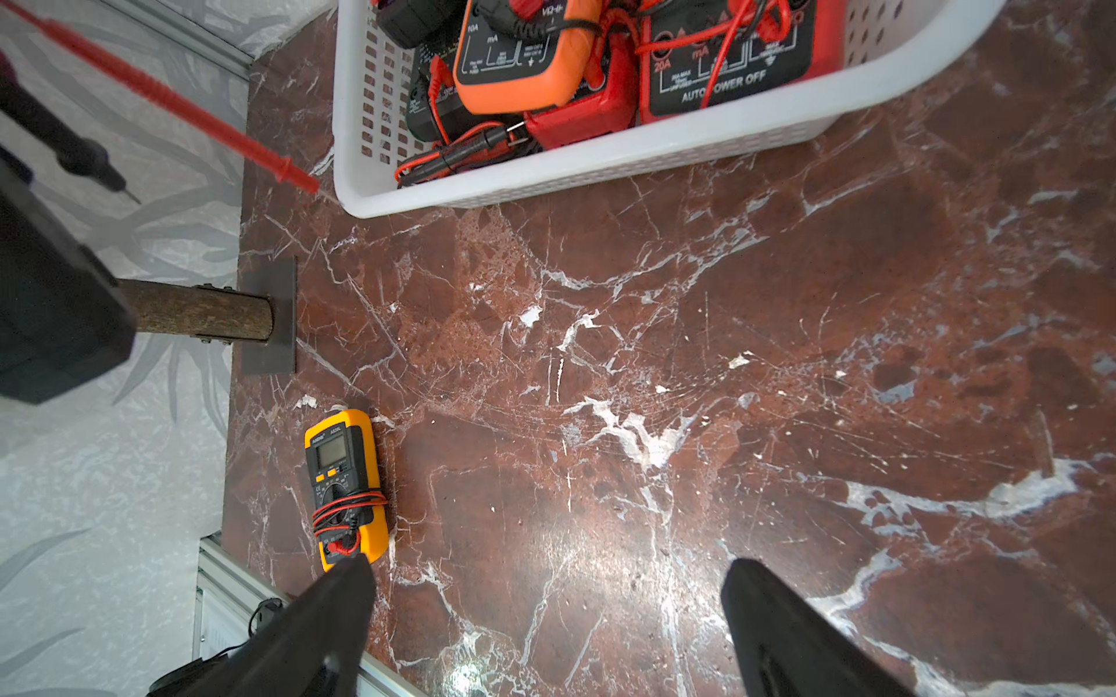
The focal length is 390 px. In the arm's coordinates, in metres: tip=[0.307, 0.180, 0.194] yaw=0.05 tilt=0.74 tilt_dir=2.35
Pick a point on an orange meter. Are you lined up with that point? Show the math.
Orange meter: at (520, 54)
Spot straight below the gripper: (697, 450)
Offset right in the image: about -0.060 m
Offset up in the image: about 0.197 m
Image right, in the arm's axes = (cos(yaw), sin(yaw)) = (cos(0.05), sin(0.05)) = (0.999, 0.050)
Image up, in the arm's axes = (-sin(yaw), cos(yaw)) = (-0.050, 0.999)
Move = offset right * image right + offset up * image up = -0.060 * (0.999, 0.050) + 0.197 * (-0.050, 0.999) = (-0.070, 0.194) m
Goal = tip + move = (0.307, 0.180) + (-0.070, 0.194) = (0.237, 0.374) m
Length of the move = sqrt((-0.070)^2 + 0.194^2) = 0.206 m
Lined up (within 0.02 m)? 0.206 >= 0.02, so no
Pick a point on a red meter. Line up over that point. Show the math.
Red meter: at (731, 61)
Spot straight below the gripper: (697, 450)
Offset right in the image: about 0.033 m
Offset up in the image: about 0.179 m
Image right, in the arm's axes = (cos(yaw), sin(yaw)) = (cos(0.05), sin(0.05)) = (0.999, 0.050)
Image up, in the arm's axes = (-sin(yaw), cos(yaw)) = (-0.050, 0.999)
Move = offset right * image right + offset up * image up = 0.033 * (0.999, 0.050) + 0.179 * (-0.050, 0.999) = (0.024, 0.180) m
Goal = tip + move = (0.307, 0.180) + (0.024, 0.180) = (0.331, 0.360) m
Length of the move = sqrt(0.024^2 + 0.180^2) = 0.182 m
Lined up before moving (within 0.02 m)? 0.182 >= 0.02, so no
